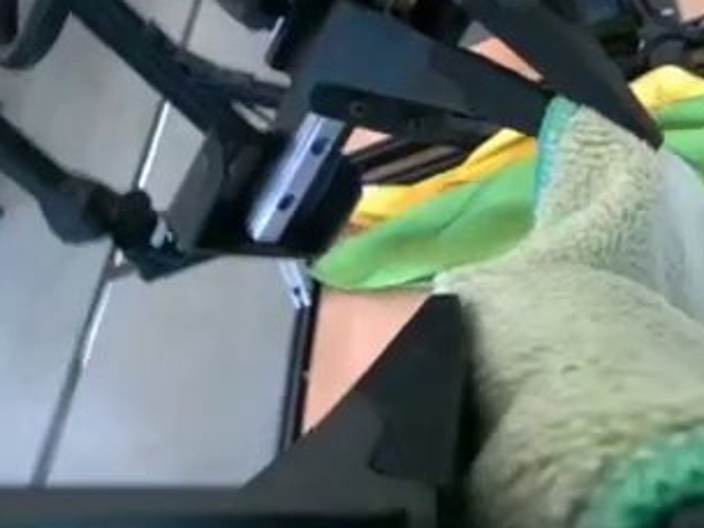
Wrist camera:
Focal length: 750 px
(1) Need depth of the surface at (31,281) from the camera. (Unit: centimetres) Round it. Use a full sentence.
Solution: The estimated depth of the surface at (31,281) from the camera is 327cm.
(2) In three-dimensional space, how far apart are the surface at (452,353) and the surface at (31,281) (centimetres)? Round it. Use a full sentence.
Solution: The surface at (31,281) lies at a distance from the surface at (452,353) of about 346cm.
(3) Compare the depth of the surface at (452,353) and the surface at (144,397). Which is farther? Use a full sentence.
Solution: Between the surface at (144,397) and the surface at (452,353), the one that lies farther from the camera is the surface at (144,397).
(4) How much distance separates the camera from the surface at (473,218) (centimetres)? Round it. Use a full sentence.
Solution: The depth of the surface at (473,218) is 69cm.
